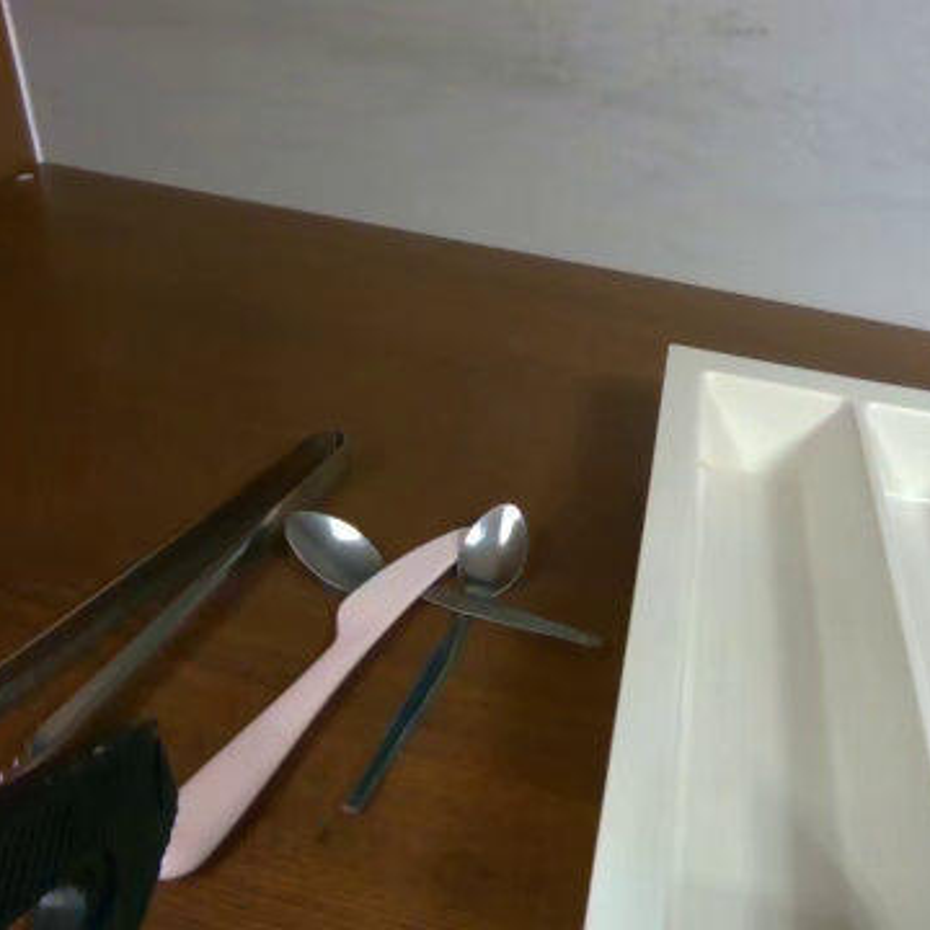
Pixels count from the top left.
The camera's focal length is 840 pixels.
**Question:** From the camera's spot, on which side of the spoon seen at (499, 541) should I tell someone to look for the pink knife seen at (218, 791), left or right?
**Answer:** Left

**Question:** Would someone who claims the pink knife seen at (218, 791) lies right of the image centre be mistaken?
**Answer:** Yes

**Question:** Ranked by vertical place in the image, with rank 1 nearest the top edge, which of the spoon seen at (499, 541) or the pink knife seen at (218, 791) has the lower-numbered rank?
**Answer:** The spoon

